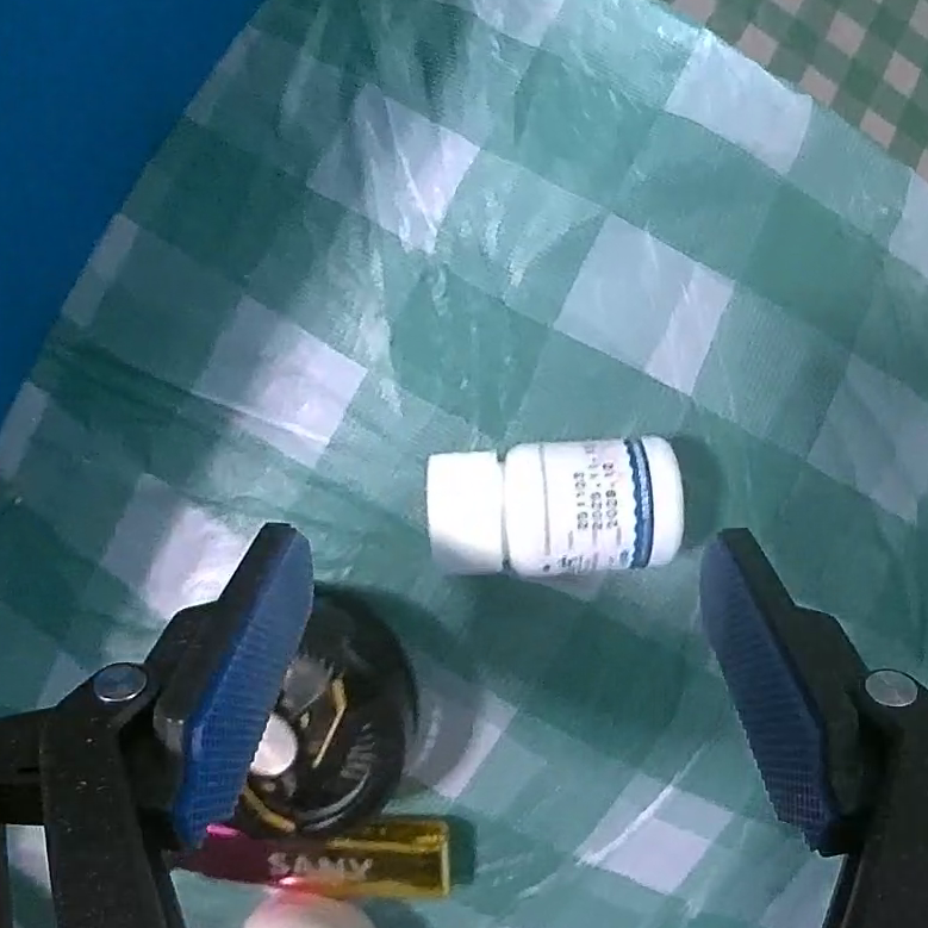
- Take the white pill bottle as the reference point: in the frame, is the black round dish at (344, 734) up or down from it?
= down
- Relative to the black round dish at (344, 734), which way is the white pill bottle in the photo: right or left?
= right
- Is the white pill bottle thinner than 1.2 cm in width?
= no
